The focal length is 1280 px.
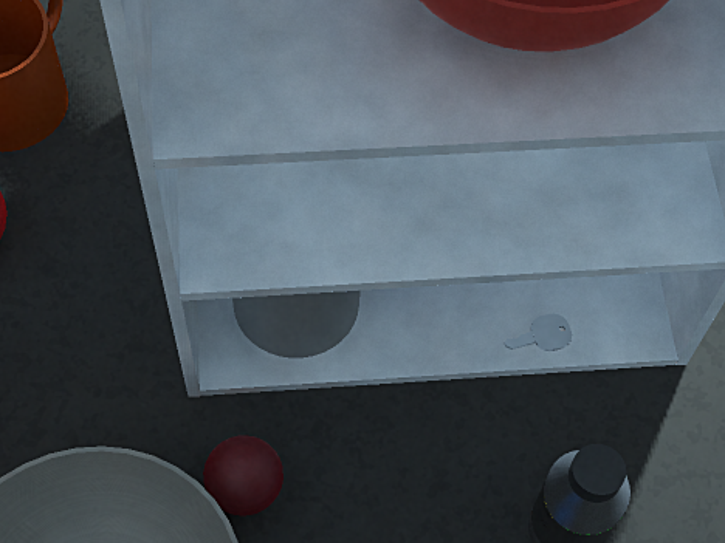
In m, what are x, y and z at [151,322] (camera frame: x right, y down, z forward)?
(-0.141, 0.034, 0.850)

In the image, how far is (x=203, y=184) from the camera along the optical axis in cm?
74.1

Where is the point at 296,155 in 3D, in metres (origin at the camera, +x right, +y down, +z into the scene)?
(-0.031, -0.054, 0.598)

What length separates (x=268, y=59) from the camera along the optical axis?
2.042ft

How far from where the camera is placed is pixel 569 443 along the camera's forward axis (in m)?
0.816

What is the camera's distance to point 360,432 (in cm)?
81.6

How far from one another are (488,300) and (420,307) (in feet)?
0.152

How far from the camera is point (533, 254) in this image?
2.377 ft

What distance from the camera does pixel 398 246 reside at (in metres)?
0.724

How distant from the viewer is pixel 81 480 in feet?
2.502

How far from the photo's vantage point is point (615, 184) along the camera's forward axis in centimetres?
75.0
